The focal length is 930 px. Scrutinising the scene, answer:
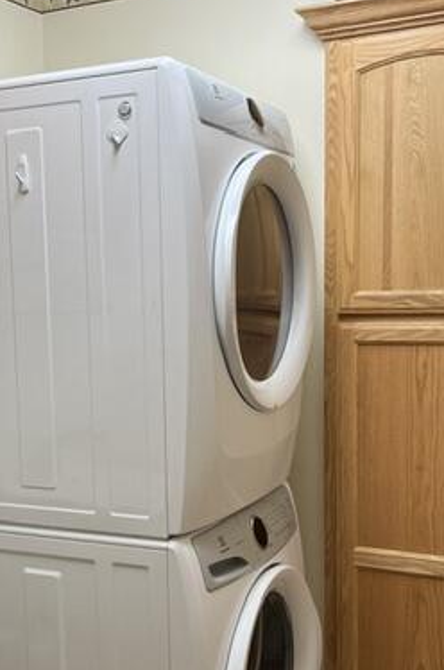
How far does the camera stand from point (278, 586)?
204 cm

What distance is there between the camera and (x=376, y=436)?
2.34 meters

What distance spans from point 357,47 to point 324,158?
266mm

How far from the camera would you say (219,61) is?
2533 millimetres

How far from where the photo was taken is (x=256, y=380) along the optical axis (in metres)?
2.00

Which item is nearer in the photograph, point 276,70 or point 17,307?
point 17,307

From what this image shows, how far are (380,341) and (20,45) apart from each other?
1315 millimetres

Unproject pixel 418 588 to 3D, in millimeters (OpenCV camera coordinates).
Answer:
(488, 631, 2312)

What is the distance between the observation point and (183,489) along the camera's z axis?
173 centimetres

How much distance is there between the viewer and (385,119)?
7.51ft

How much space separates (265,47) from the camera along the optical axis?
2475 millimetres

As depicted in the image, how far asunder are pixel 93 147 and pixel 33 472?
658 millimetres

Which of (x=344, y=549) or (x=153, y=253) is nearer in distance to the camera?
(x=153, y=253)

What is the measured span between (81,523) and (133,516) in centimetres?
13

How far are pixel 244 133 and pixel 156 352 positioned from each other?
20.2 inches

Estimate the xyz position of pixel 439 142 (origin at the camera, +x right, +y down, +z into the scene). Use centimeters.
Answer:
(50, -45, 224)

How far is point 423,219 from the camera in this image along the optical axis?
226cm

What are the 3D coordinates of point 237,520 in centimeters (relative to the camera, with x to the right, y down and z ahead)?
(3, 39, 196)

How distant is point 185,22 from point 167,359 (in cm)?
122

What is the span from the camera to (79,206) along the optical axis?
1794mm

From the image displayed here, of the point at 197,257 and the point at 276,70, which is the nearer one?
the point at 197,257
